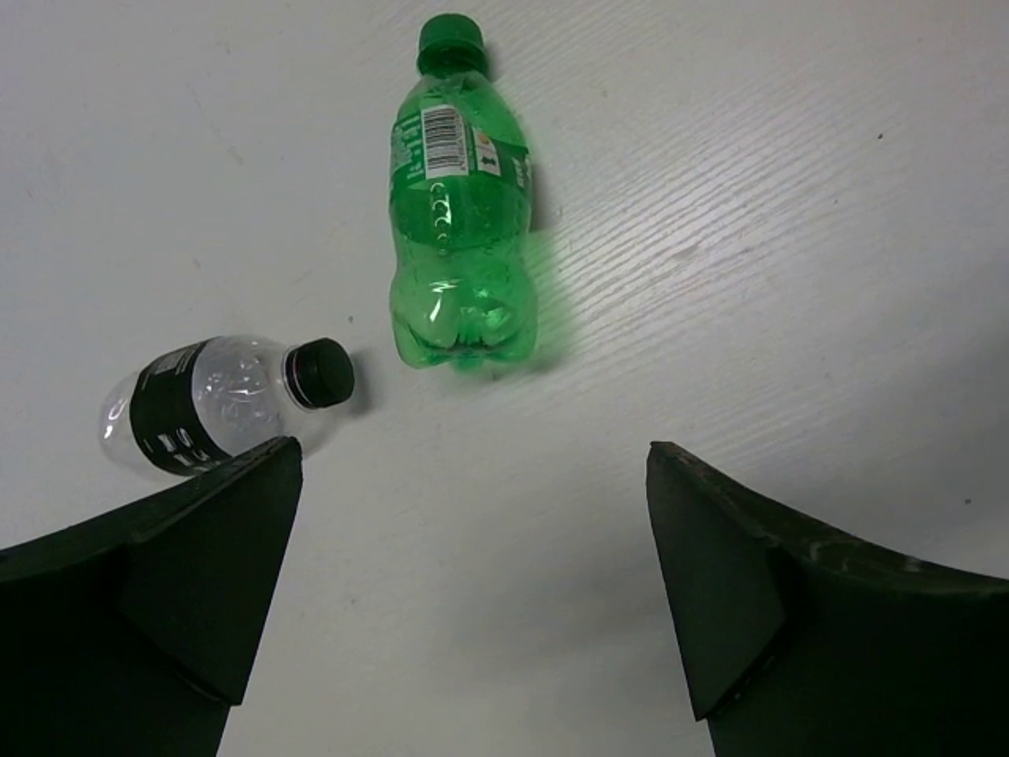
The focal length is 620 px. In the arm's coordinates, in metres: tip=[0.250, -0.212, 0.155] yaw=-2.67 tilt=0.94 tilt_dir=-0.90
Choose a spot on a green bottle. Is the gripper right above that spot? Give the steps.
Green bottle: at (461, 208)
Spot straight below the gripper: (567, 429)
Offset right in the picture ≈ -0.032 m
Offset up in the picture ≈ 0.088 m
Picture right, in the arm's axes = (cos(yaw), sin(yaw)) = (cos(-2.67), sin(-2.67)) = (-0.891, -0.454)
Picture up, in the arm's axes = (-sin(yaw), cos(yaw)) = (0.454, -0.891)
Move = offset right × picture right + offset up × picture up = -0.032 × (-0.891, -0.454) + 0.088 × (0.454, -0.891) = (0.068, -0.064) m
Target = tip + move = (0.250, -0.212) + (0.068, -0.064) = (0.318, -0.276) m
Length of the move = √(0.068² + (-0.064)²) = 0.093 m
Lined up (within 0.02 m)? 0.093 ≥ 0.02, so no
